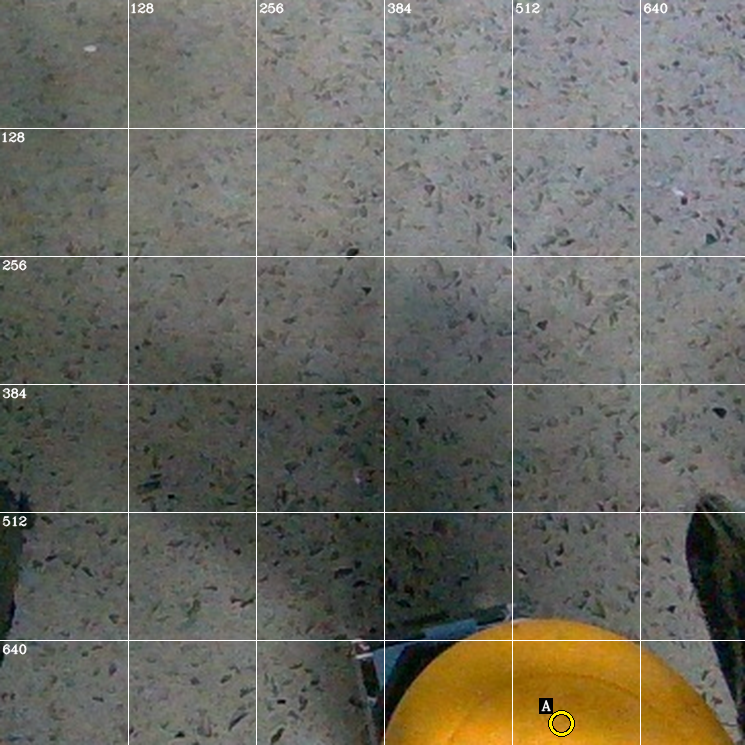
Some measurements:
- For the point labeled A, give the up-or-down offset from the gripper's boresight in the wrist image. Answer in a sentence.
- The gripper's vertical error to the point labeled A, expressed in its own frame, is 0.3 cm down.
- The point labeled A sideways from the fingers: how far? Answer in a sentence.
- To line the gripper up with the point labeled A, it needs to move 1.9 cm right.
